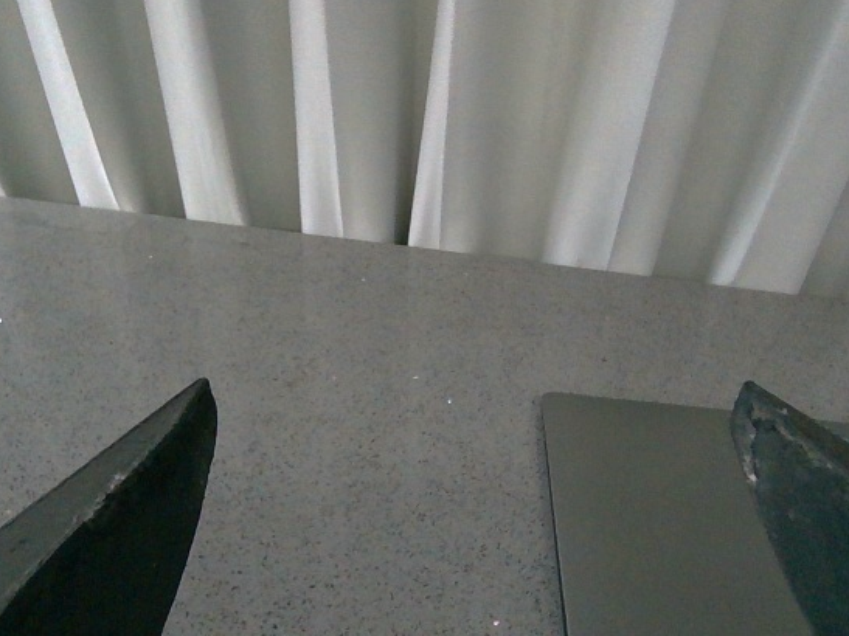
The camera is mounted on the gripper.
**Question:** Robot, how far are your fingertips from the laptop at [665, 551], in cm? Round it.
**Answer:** about 36 centimeters

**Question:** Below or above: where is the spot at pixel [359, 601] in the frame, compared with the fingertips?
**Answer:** below

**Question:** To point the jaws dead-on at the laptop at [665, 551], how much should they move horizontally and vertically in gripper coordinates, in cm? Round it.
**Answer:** right by 15 centimeters, down by 28 centimeters

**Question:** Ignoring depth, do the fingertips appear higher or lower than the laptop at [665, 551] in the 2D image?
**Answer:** higher

